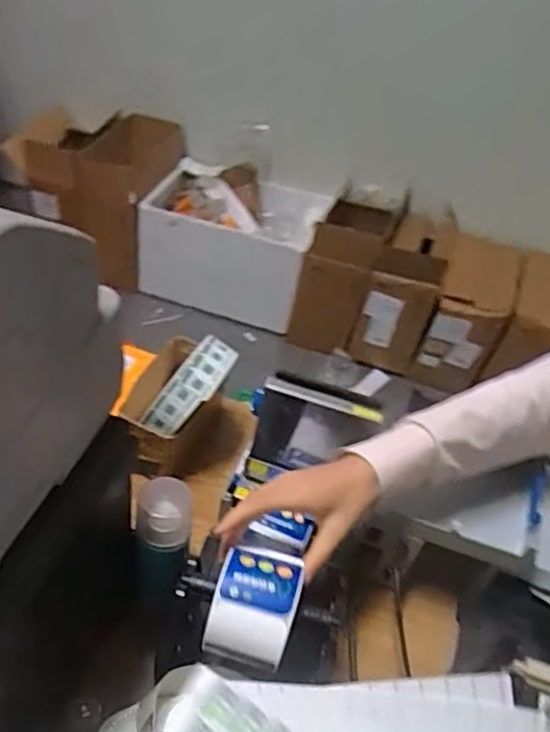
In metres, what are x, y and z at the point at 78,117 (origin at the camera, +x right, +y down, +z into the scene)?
(-0.686, -0.789, 2.384)

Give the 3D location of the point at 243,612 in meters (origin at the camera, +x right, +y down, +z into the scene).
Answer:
(-0.024, 0.193, 0.464)

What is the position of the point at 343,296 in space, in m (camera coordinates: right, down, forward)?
(0.197, -0.178, 2.194)

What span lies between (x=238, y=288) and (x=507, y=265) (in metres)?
0.838

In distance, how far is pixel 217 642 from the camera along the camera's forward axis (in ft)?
1.525

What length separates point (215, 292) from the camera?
235.4 cm

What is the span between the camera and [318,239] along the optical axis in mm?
2108

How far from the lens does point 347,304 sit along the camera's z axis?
7.217 ft

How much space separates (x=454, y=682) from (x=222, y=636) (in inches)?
7.57

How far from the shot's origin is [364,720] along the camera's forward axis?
466 mm

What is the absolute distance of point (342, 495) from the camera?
0.539 meters

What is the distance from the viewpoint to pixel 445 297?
2.089 m

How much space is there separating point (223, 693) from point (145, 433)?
43.2 cm

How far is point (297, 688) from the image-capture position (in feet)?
1.531

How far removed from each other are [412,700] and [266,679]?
0.401 ft

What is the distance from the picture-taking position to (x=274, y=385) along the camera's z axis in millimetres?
691

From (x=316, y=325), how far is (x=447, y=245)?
44.7 centimetres
